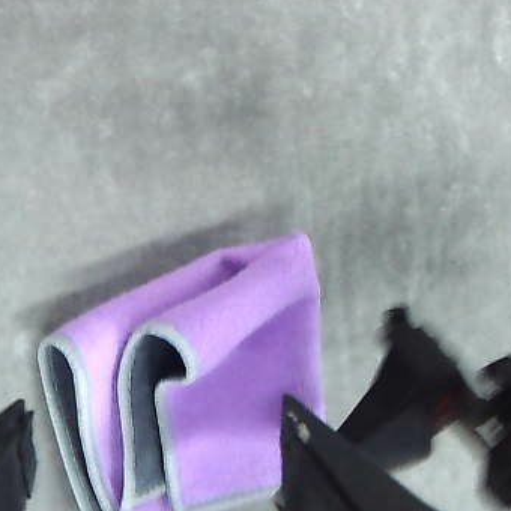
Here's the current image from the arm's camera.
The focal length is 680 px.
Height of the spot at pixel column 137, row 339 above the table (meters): 0.03
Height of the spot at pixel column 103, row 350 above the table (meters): 0.03
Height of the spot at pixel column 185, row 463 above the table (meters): 0.02
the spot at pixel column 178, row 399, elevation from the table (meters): 0.02
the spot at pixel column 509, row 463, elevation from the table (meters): 0.13
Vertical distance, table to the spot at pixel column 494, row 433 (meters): 0.13
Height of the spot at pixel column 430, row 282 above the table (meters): 0.00
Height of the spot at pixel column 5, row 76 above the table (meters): 0.00
